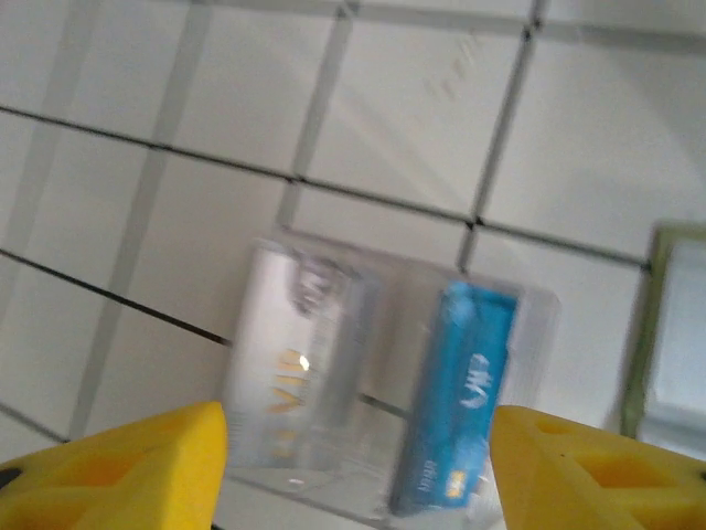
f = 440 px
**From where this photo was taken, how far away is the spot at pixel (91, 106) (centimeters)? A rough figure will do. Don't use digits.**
thirty centimetres

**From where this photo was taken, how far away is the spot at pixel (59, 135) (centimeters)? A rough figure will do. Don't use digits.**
thirty centimetres

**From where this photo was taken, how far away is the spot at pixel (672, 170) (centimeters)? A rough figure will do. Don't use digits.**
nineteen centimetres

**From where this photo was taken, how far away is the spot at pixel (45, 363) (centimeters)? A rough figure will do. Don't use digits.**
twenty-nine centimetres

